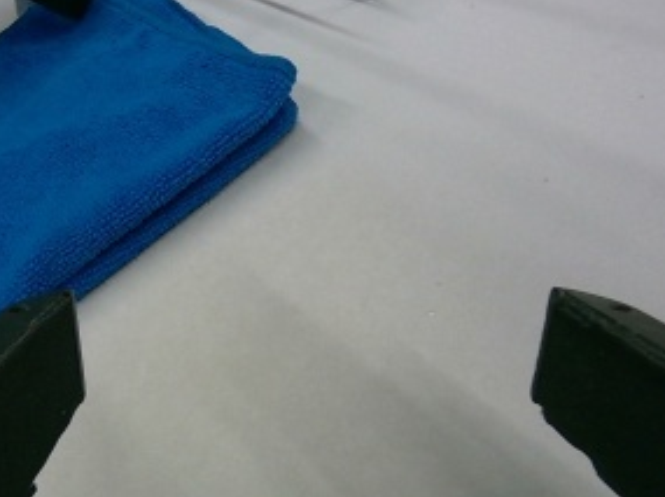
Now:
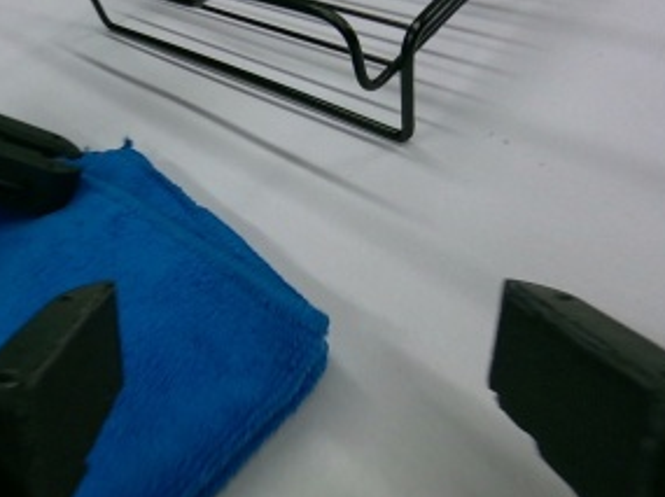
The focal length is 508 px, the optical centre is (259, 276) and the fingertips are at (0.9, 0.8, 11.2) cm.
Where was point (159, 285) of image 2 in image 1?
[177, 70]
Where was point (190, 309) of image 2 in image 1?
[198, 82]
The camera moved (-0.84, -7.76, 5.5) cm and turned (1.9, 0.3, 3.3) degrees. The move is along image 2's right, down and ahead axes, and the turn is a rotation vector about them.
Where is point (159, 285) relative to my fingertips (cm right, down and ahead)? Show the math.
Same point in image 1: (177, 70)
Lens distortion: small
Corrected for the turn = (177, 70) rotated by (-1.9, -0.3, -3.3) degrees = (164, 94)
Disparity in y = 94 - 285 = -191 px
Pixels from centre = 94 - 276 = -182 px
Depth = (focal length * move down - pixels from centre * move ahead) / disparity = (508 * (-7.76) - (-182) * 5.5) / (-191) = (-3942.08 - (-1001)) / (-191) = -2941.08 / (-191) = 15.4 cm
Right of the camera = (x - centre x) * depth / focal length = (159 - 259) * 15.4 / 508 = -3.0 cm
Down from the camera = (y - centre y) * depth / focal length = (285 - 276) * 15.4 / 508 = 0.3 cm
From the fingertips = (right, down, depth) - fingertips = (-3.0, 0.3, 15.4) - (0.9, 0.8, 11.2) = (-3.9, -0.5, 4.2) cm
If I closed now, would that point be between the fingertips? no
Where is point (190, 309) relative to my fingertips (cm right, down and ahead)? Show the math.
Same point in image 1: (198, 82)
Lens distortion: small
Corrected for the turn = (198, 82) rotated by (-1.9, -0.3, -3.3) degrees = (186, 105)
Disparity in y = 105 - 309 = -204 px
Pixels from centre = 105 - 276 = -171 px
Depth = (focal length * move down - pixels from centre * move ahead) / disparity = (508 * (-7.76) - (-171) * 5.5) / (-204) = (-3942.08 - (-940.5)) / (-204) = -3001.58 / (-204) = 14.7 cm
Right of the camera = (x - centre x) * depth / focal length = (190 - 259) * 14.7 / 508 = -2.0 cm
Down from the camera = (y - centre y) * depth / focal length = (309 - 276) * 14.7 / 508 = 1.0 cm
From the fingertips = (right, down, depth) - fingertips = (-2.0, 1.0, 14.7) - (0.9, 0.8, 11.2) = (-2.9, 0.2, 3.5) cm
If I closed now, would that point be between the fingertips? no
